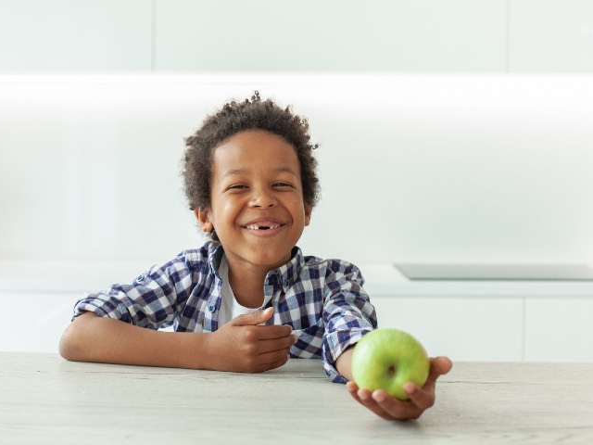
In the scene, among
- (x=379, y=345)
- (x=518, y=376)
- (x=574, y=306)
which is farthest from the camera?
(x=574, y=306)

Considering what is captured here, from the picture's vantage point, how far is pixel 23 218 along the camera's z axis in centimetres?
256

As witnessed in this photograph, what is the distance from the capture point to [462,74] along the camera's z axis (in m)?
2.17

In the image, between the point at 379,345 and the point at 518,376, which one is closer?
the point at 379,345

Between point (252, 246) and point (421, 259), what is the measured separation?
144cm

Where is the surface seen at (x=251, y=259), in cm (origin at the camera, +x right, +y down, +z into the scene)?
(-8, 6, 120)

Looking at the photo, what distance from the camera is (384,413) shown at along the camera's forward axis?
721mm

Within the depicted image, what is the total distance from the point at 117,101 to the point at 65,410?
1.93 metres

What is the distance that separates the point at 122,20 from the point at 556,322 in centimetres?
157

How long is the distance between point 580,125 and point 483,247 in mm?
544

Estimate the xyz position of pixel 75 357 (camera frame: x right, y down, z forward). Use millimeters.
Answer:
(-315, 192, 1015)

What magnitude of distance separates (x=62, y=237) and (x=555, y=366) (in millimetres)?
1990

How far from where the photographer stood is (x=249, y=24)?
7.13 ft

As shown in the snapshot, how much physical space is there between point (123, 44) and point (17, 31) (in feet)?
1.09

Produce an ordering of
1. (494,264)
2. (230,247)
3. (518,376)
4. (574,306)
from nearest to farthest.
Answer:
(518,376) < (230,247) < (574,306) < (494,264)

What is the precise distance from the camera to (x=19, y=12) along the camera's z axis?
2199mm

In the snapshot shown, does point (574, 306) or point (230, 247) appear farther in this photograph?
point (574, 306)

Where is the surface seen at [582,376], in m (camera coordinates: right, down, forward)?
(0.37, 0.20, 0.93)

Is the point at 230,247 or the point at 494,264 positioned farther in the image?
the point at 494,264

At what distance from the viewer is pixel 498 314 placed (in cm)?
200

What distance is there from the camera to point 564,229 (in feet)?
8.23

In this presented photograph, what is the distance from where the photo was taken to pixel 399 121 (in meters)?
2.51

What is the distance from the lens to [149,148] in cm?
255
